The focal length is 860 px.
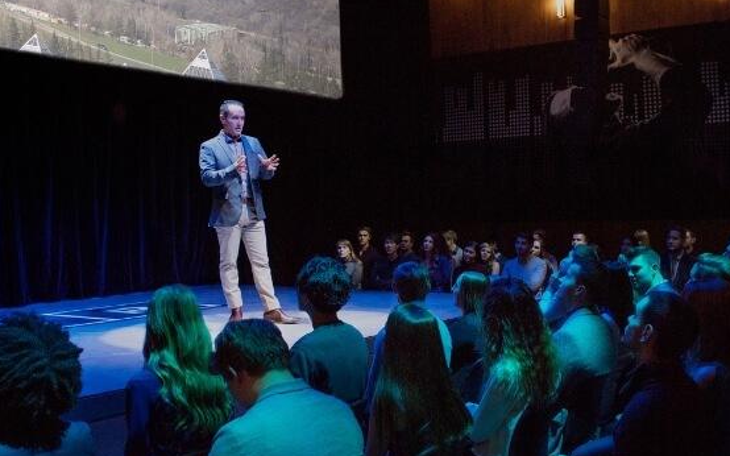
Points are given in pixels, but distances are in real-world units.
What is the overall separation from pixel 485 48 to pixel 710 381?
936 centimetres

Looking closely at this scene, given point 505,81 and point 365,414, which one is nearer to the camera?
point 365,414

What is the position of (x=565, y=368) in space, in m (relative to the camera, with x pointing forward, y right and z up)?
(3.17, 0.73, -0.51)

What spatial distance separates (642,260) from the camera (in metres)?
6.15

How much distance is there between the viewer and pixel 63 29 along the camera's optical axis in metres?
5.90

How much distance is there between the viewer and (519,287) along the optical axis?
2980 mm

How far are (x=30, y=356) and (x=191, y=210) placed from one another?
9.06 metres

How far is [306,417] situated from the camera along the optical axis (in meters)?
1.74

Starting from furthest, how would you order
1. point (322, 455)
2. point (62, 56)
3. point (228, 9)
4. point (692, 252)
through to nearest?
point (692, 252), point (228, 9), point (62, 56), point (322, 455)

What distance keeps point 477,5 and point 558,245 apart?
3.48m

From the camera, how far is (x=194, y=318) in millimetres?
2530

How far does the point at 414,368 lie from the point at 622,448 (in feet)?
2.06

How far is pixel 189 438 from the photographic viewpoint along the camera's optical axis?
2.37 m

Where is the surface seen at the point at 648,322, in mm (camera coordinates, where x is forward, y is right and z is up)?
(2218, 726, -240)

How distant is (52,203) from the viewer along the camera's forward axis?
9071mm

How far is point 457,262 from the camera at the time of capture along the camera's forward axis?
9.35 meters

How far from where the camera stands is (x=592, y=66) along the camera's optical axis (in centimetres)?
848

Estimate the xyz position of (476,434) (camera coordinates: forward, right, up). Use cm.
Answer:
(286, 37, -68)

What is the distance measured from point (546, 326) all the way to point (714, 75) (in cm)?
789

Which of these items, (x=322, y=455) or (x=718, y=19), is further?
(x=718, y=19)

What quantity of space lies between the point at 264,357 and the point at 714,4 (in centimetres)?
969

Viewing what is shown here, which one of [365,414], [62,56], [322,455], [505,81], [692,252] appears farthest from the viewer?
[505,81]

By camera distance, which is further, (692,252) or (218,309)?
(692,252)
